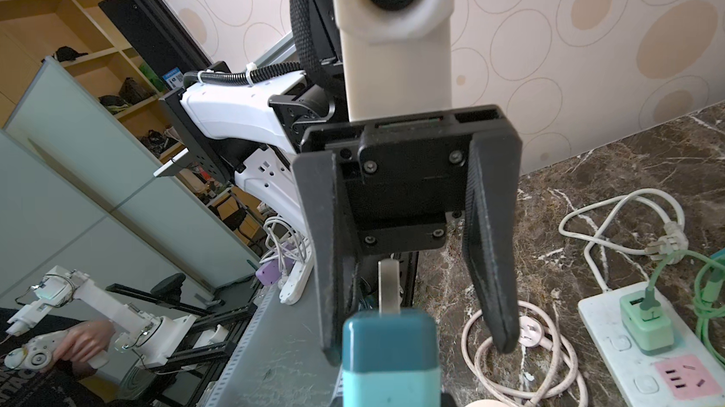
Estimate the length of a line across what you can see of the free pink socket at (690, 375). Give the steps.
Actual size ~ 3.6 cm
Opposite edges: (670, 390), (704, 367)
Apparent size = sqrt((704 - 670)**2 + (390 - 367)**2) = 41 px
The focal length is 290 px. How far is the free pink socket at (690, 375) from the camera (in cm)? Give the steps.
Distance from the camera = focal length * actual size / apparent size = 290 * 3.6 / 41 = 25.5 cm
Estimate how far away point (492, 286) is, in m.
0.102
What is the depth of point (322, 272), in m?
0.104
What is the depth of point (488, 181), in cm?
11.3
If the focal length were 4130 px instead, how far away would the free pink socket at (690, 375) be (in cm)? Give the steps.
Distance from the camera = focal length * actual size / apparent size = 4130 * 3.6 / 41 = 362.6 cm
